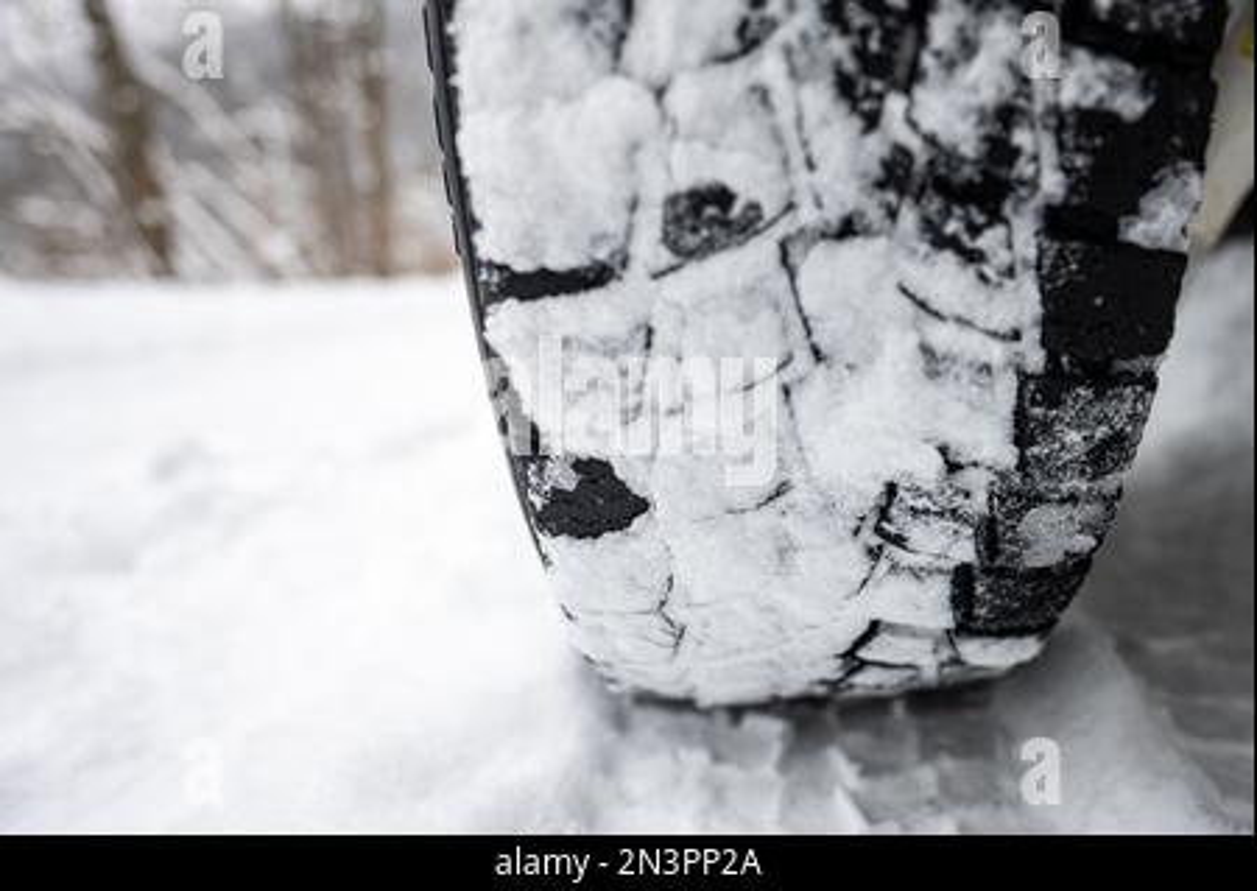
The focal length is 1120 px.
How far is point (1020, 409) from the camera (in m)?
0.309
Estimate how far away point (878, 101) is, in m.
0.281
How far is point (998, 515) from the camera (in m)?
0.330
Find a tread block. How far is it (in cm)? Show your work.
Position in the image: (1132, 149)
Edges: (1057, 216), (1210, 79)
Apparent size = √((1210 − 1057)² + (216 − 79)²) = 205 px
Real size ≈ 5.2 cm
Distance = focal length × real size / apparent size = 1120 × 5.2 / 205 = 28.4 cm
